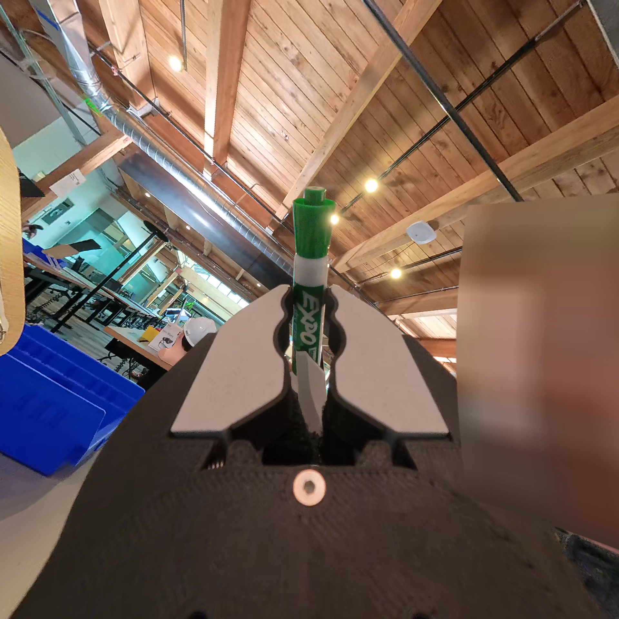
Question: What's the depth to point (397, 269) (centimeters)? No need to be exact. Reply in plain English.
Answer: The distance between the lens and point (397, 269) is 388 centimeters.

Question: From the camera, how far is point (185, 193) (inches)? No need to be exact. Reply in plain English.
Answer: Measured from the camera, point (185, 193) is 168 inches away.

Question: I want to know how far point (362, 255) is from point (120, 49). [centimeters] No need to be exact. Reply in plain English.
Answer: As the crow flies, point (362, 255) to point (120, 49) is 365 centimeters.

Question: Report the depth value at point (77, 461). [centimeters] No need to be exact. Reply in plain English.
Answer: The estimated depth of point (77, 461) from the camera is 36 centimeters.

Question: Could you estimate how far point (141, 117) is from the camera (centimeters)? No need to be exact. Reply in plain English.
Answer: Point (141, 117) lies at roughly 377 centimeters from the camera.

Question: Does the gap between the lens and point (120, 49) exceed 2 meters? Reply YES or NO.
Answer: YES.

